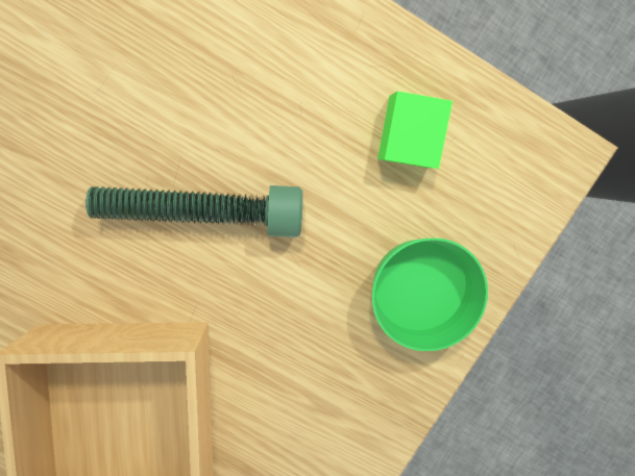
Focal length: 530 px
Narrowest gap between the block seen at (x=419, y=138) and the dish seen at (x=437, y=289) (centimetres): 4.1 centimetres
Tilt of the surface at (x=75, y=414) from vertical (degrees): 90°
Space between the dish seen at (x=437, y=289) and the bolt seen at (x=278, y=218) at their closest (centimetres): 5.2 centimetres
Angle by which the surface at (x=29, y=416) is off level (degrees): 90°
